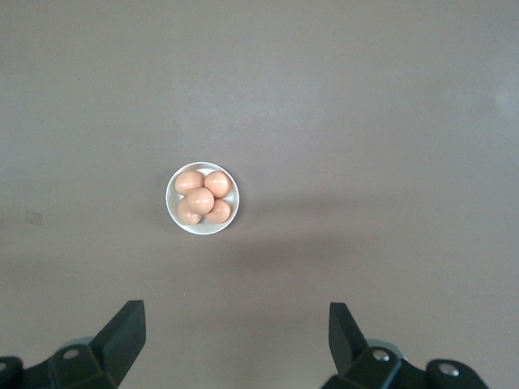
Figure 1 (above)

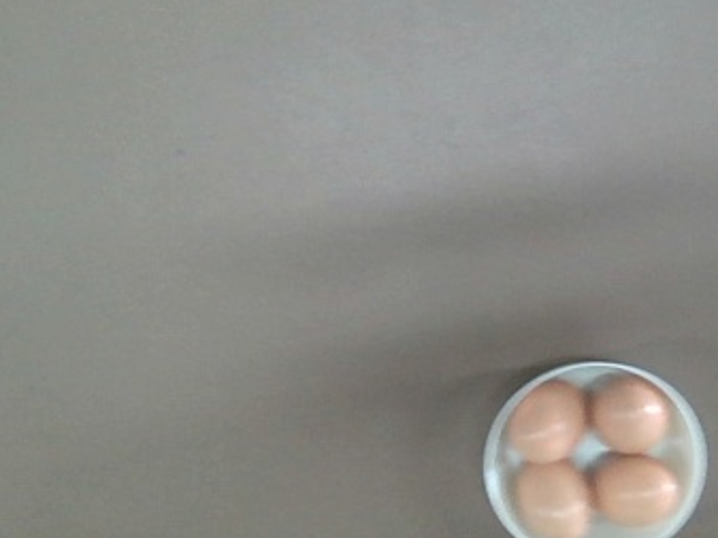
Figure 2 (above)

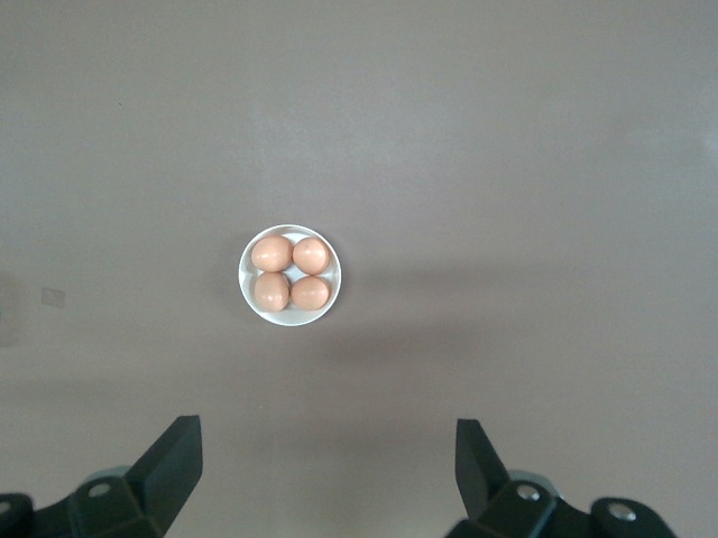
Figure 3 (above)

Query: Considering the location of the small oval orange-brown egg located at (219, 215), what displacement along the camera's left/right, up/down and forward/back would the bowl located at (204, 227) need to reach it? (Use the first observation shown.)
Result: 26 millimetres to the right, 21 millimetres up and 12 millimetres back
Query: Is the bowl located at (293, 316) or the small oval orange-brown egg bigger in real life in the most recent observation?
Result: the bowl
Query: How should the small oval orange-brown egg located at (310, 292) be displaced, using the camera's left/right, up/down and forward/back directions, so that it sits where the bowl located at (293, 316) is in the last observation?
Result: 22 millimetres to the left, 30 millimetres down and 12 millimetres forward
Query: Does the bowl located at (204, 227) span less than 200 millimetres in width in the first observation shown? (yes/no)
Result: yes
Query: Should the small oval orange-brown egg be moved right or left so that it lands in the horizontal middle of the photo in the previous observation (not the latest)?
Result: left
